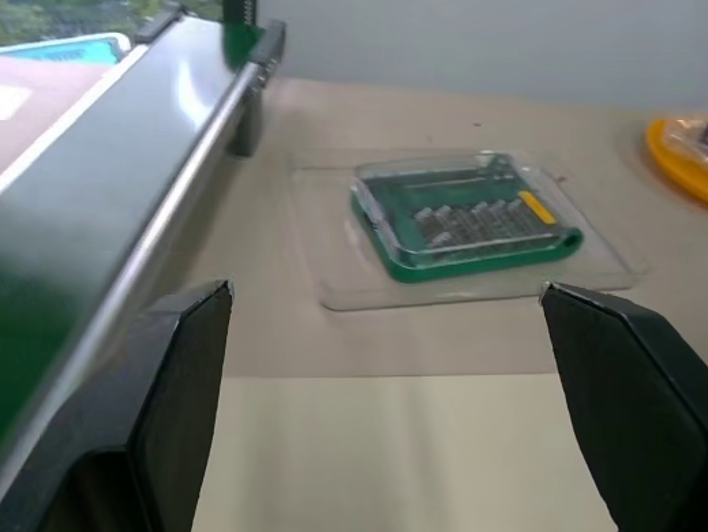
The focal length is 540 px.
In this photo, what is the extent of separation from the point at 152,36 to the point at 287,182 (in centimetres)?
16.3

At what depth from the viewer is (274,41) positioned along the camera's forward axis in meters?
0.45

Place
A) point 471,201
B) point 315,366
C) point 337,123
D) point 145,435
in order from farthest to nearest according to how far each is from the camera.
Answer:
point 337,123, point 471,201, point 315,366, point 145,435

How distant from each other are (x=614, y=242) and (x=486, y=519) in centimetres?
25.9

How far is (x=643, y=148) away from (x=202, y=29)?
437 millimetres

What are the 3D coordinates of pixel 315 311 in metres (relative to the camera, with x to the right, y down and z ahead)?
(-0.024, 0.028, 0.331)

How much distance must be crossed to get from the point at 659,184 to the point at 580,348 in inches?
18.89

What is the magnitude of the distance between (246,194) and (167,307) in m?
0.34

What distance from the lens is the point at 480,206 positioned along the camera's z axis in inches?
15.33

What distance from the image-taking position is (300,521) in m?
0.24

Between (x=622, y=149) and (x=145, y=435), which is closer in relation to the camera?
(x=145, y=435)

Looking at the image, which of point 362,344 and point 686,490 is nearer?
point 686,490

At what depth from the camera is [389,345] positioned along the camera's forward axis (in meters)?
0.32

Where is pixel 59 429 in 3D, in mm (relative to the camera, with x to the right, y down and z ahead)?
(-34, 19, 60)

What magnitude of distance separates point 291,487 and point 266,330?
9.6 cm

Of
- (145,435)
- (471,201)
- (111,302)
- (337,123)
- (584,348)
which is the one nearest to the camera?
(145,435)

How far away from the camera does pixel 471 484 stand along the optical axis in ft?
0.85

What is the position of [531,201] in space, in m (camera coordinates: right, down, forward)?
(0.131, -0.048, 0.399)

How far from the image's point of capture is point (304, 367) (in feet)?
0.98

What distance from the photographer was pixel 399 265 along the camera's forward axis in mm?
347

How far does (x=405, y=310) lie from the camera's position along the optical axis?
1.124 ft

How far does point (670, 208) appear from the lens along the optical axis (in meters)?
0.47

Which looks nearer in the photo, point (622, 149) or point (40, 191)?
point (40, 191)
